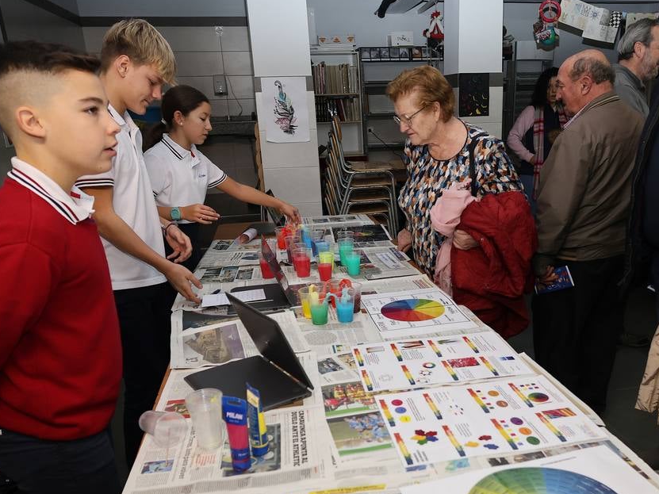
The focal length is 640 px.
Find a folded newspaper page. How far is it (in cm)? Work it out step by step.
Pixel: (216, 466)
Opposite edges: (131, 471), (331, 443)
Span in the image = √((331 − 131)² + (471 − 443)²) = 202 px
Actual span ≈ 32.9 cm
Distance from the camera = focal length × actual span / span in the image = 640 × 32.9 / 202 = 104.2 cm
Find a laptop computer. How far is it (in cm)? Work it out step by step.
Pixel: (262, 367)
Opposite edges: (185, 376), (309, 378)
Span in the image = √((309 − 185)² + (378 − 376)²) = 124 px
Actual span ≈ 24.9 cm
Distance from the camera = focal length × actual span / span in the image = 640 × 24.9 / 124 = 128.5 cm
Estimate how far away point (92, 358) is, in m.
1.202
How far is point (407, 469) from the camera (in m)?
1.014
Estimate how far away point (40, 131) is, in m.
1.122
